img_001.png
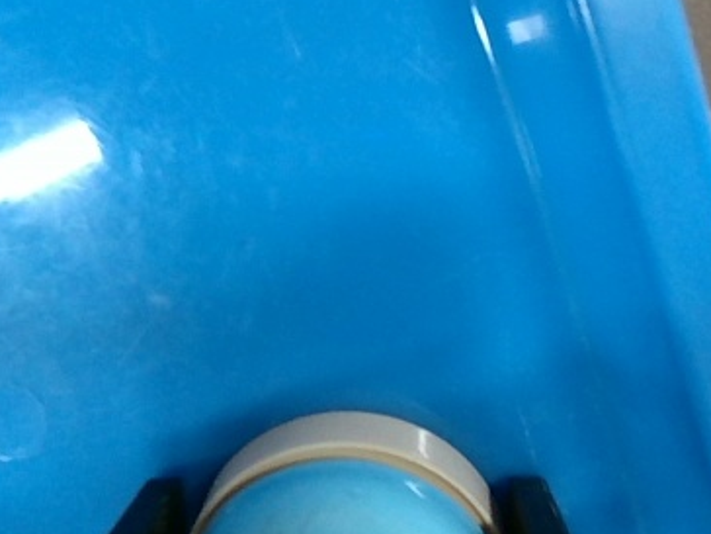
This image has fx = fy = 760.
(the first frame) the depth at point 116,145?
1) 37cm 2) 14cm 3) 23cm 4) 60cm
2) 14cm
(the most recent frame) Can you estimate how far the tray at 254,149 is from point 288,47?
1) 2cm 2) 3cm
1) 2cm
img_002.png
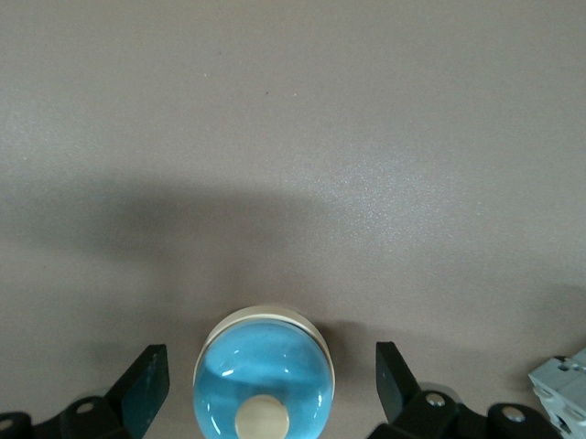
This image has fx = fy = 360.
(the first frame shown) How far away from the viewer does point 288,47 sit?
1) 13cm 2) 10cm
1) 13cm
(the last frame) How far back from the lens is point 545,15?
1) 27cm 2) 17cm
2) 17cm
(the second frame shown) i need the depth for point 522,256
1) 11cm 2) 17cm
2) 17cm
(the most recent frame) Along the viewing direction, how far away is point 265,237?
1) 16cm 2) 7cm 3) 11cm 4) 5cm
1) 16cm
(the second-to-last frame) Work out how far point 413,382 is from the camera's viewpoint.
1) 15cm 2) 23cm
1) 15cm
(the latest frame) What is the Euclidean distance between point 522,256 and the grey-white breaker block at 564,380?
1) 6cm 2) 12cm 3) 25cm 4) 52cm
1) 6cm
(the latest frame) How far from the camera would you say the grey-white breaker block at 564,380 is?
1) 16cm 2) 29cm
1) 16cm
